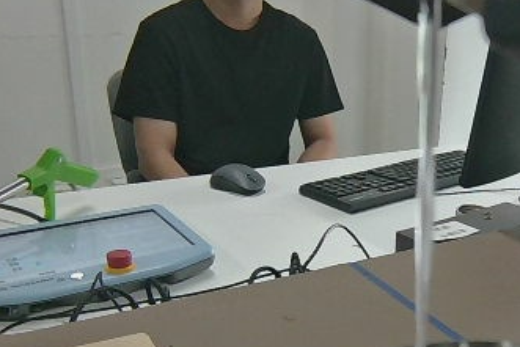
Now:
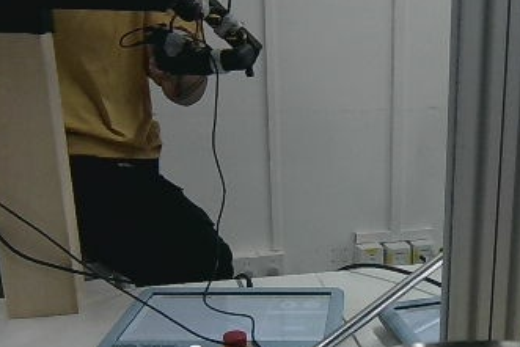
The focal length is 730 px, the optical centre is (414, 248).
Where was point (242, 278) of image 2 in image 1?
out of view
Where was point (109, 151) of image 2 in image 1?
out of view
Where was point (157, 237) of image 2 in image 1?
out of view
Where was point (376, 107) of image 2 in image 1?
[44, 33]
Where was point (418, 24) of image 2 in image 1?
out of view
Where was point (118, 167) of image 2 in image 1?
out of view
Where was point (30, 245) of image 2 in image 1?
out of view
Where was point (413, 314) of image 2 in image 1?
out of view
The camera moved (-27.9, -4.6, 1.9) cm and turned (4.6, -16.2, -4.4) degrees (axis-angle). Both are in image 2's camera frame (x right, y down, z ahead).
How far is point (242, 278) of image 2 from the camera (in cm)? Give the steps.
Same point in image 1: out of view, so can't triangulate
Estimated depth ≈ 118.6 cm
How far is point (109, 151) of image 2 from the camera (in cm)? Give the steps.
Same point in image 1: out of view, so can't triangulate
Estimated depth ≈ 145.7 cm
